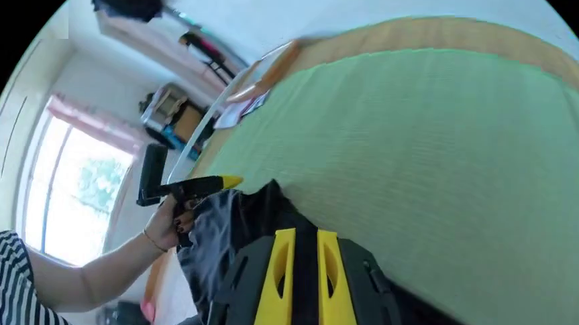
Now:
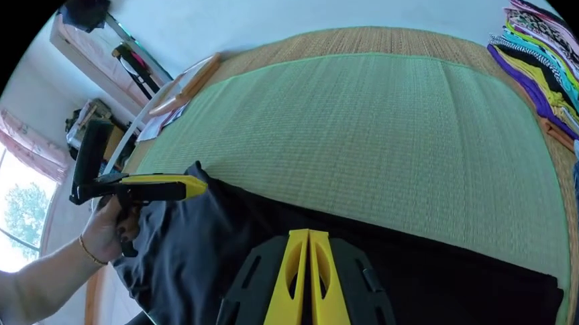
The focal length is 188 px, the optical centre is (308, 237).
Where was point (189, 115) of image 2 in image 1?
[271, 105]
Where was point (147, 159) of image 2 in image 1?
[226, 150]
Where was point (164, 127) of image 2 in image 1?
[244, 116]
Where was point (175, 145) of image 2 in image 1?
[257, 137]
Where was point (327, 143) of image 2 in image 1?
[452, 171]
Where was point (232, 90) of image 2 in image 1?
[320, 80]
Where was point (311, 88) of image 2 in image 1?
[422, 87]
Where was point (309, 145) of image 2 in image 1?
[430, 169]
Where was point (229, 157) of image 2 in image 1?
[324, 164]
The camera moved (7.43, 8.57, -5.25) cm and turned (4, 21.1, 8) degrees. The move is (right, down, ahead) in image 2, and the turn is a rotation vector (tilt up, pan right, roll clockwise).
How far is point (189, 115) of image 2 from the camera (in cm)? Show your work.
Same point in image 1: (271, 105)
Lens distortion: too large to triangulate
Depth ≈ 67.0 cm
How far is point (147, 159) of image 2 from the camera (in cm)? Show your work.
Same point in image 1: (226, 150)
Lens distortion: too large to triangulate
Depth ≈ 69.6 cm
